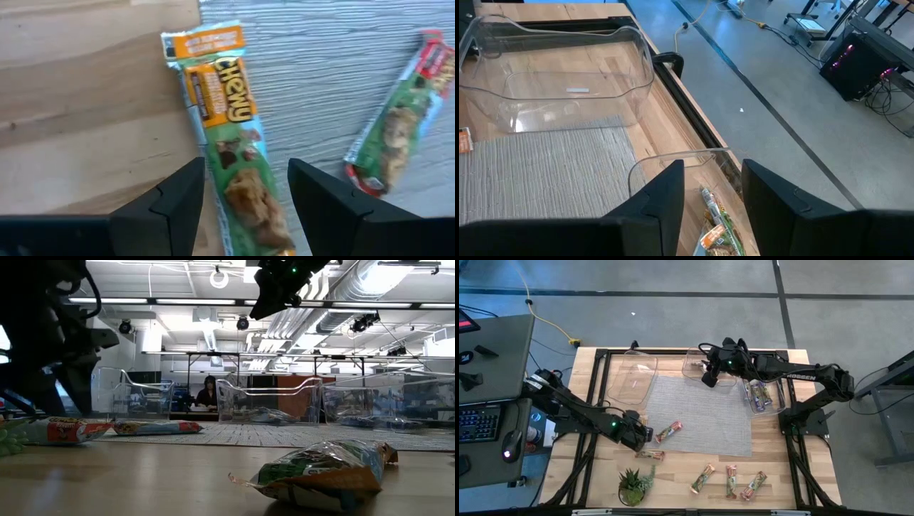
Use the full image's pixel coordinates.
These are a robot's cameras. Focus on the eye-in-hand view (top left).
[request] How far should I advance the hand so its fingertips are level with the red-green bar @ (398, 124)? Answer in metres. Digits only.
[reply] 0.037
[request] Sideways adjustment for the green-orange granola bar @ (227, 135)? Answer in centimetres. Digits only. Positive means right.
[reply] -1.1
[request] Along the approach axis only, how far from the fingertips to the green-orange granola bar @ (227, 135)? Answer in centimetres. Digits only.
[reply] 0.9
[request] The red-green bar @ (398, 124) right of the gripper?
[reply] Yes.
